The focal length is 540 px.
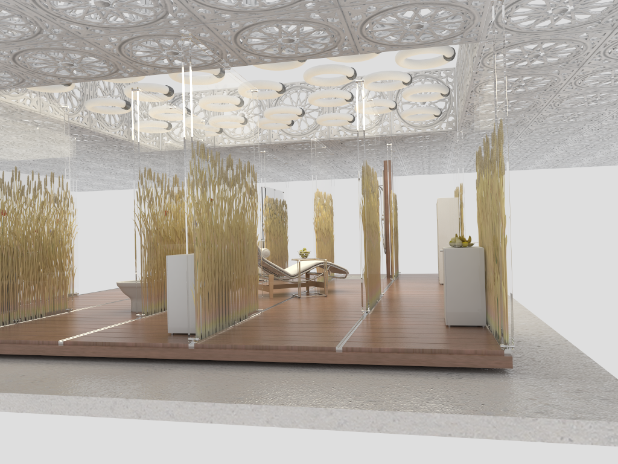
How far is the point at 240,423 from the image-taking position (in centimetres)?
334

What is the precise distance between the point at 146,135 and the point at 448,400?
4526mm

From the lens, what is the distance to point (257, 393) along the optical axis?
3.56 m

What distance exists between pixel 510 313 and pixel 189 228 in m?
2.65

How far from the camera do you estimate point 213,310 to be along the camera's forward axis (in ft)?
15.8

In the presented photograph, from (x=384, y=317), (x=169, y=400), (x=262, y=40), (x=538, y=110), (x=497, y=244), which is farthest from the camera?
(x=538, y=110)

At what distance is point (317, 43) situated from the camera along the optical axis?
5330mm

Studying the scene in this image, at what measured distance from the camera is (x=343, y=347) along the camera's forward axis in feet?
13.7

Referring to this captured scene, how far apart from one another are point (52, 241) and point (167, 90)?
8.97 feet

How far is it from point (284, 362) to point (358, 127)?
2.86 meters

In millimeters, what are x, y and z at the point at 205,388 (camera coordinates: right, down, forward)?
(-717, 1085, 3707)

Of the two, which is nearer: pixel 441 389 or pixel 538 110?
pixel 441 389

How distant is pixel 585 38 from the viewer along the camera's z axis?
5.43m

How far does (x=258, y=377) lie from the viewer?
13.0ft

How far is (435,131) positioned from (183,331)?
704 centimetres

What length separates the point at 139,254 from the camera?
612 centimetres

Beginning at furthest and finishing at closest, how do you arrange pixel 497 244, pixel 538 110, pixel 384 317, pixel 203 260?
pixel 538 110
pixel 384 317
pixel 203 260
pixel 497 244

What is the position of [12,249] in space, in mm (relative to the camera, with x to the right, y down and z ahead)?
(-3218, 193, 5806)

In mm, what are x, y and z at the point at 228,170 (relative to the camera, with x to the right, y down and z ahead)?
(-795, -610, 5281)

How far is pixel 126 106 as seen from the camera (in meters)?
8.52

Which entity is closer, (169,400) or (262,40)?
(169,400)

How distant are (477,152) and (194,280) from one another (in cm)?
306

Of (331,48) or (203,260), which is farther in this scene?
(331,48)
